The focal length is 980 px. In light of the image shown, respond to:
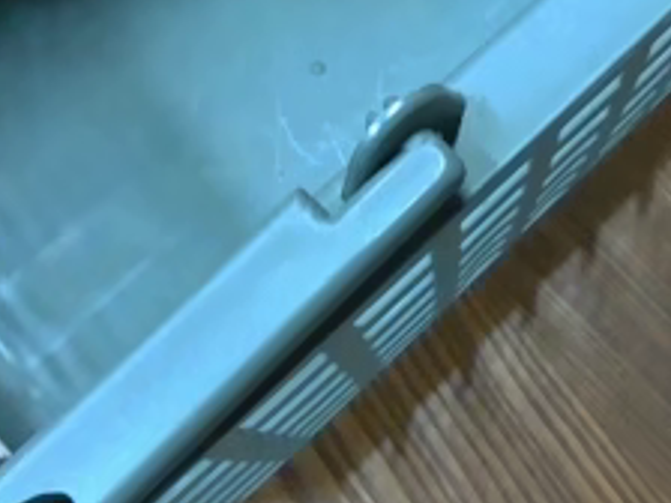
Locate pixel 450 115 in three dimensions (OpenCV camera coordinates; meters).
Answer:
(0.017, -0.020, 0.142)

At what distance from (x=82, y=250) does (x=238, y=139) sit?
2.91 inches

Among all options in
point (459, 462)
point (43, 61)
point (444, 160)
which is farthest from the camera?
point (43, 61)

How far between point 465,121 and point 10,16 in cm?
34.7

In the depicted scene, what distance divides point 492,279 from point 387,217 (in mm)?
287

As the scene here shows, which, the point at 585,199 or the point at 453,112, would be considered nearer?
the point at 453,112

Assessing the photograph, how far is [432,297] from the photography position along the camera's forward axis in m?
0.311

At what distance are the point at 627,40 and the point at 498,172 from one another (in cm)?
3.0

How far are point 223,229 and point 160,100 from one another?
6.3cm

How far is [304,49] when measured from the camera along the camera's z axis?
42.7 cm

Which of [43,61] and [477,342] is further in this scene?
[43,61]

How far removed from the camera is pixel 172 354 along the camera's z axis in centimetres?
13.4

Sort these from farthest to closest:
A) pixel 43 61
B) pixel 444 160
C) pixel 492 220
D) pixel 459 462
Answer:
pixel 43 61
pixel 459 462
pixel 492 220
pixel 444 160

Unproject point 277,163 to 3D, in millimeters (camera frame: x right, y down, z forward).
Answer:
(-22, -37, 416)

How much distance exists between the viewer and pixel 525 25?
0.148m

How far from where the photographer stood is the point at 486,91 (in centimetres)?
14.5

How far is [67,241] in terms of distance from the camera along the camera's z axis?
0.423 meters

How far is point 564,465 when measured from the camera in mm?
388

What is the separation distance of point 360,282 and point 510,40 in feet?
0.147

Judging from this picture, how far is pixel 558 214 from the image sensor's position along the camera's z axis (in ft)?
1.369

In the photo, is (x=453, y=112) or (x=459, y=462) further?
(x=459, y=462)

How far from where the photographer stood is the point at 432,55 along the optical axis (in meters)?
0.418

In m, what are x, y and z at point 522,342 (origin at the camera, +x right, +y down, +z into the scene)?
(0.078, 0.039, 0.405)
